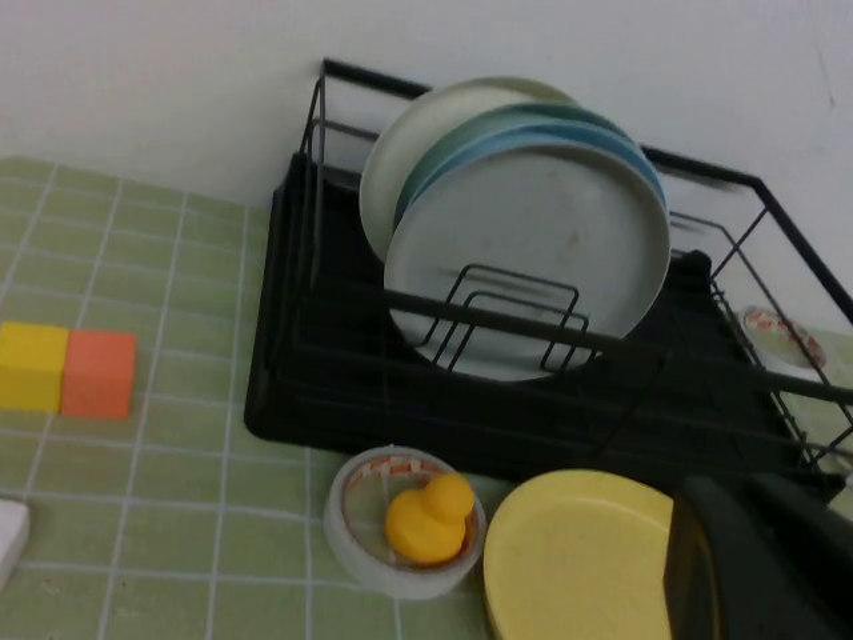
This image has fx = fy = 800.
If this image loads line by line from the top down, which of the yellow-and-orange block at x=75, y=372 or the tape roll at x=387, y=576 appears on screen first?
The yellow-and-orange block
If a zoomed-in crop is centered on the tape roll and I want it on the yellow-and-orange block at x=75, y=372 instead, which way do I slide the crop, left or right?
Left
